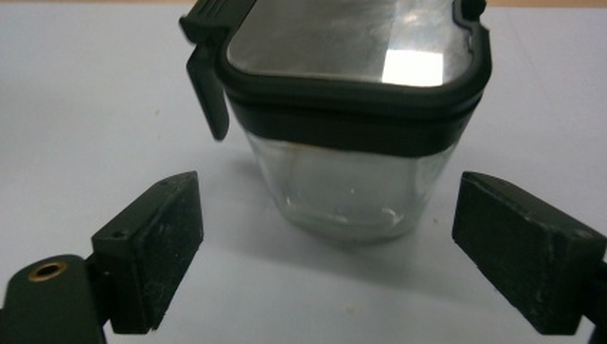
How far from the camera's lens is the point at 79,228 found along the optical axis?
0.165m

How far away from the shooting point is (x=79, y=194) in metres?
0.177

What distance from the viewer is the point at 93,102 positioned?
0.219 metres

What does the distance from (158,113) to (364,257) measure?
15.9 cm

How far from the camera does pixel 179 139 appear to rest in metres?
0.190

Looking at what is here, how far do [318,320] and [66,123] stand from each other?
20.9cm

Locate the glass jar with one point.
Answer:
(344, 115)

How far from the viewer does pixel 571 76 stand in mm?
177

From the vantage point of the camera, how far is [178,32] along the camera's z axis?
0.255 meters

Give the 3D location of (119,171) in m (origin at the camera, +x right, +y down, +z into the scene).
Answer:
(-0.108, 0.000, 0.183)

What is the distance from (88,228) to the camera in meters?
0.164

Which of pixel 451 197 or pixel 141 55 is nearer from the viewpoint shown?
pixel 451 197

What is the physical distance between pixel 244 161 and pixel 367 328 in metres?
0.104

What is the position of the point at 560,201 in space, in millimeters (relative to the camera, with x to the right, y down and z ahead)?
(118, 14, 141)

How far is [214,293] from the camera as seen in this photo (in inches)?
5.44

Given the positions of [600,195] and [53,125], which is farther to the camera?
[53,125]

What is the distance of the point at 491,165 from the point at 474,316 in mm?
74

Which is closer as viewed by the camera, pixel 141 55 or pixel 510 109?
pixel 510 109
